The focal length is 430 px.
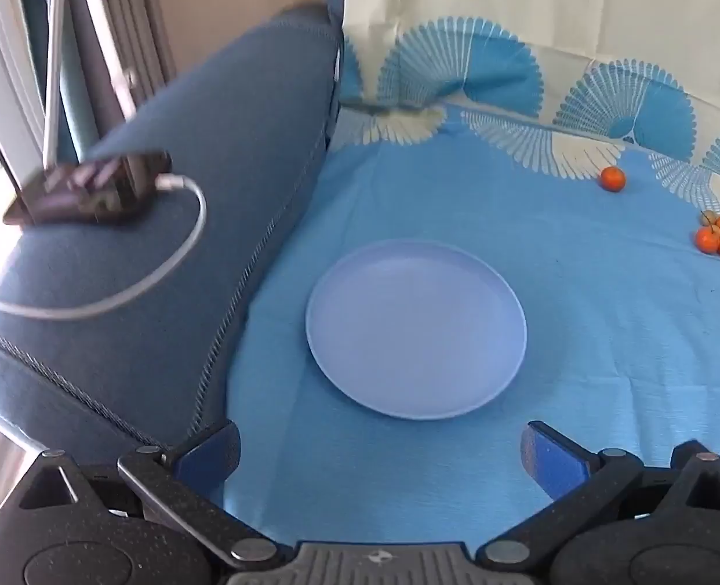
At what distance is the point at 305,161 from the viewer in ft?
1.732

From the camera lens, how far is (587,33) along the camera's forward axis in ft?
1.672

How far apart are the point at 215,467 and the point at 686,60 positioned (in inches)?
31.87

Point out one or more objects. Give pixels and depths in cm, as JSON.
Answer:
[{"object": "blue sofa armrest", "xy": [163, 257], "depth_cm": 28.1}, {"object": "blue cloth", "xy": [597, 310], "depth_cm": 41.3}, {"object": "phone", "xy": [87, 193], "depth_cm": 28.4}, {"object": "empty lilac plate", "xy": [415, 330], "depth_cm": 39.4}, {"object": "lone orange fruit", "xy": [613, 178], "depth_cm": 53.1}]

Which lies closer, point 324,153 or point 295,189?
point 295,189

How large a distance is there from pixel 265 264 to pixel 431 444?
0.239m

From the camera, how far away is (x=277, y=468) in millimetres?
309

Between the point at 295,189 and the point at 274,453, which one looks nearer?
the point at 274,453

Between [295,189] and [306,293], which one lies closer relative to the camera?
[306,293]

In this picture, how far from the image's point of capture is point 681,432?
31.1 cm

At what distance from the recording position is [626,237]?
48.4 cm

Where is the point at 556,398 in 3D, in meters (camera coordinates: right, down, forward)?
(0.177, 0.094, 0.351)

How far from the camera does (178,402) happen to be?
284mm

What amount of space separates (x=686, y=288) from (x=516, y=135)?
34.2 cm

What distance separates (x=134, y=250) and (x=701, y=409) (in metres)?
0.527

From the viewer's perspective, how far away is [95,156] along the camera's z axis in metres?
0.341

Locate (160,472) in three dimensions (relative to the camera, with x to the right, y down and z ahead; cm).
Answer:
(-4.5, 3.9, 8.3)

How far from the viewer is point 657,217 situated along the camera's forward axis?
0.508 metres
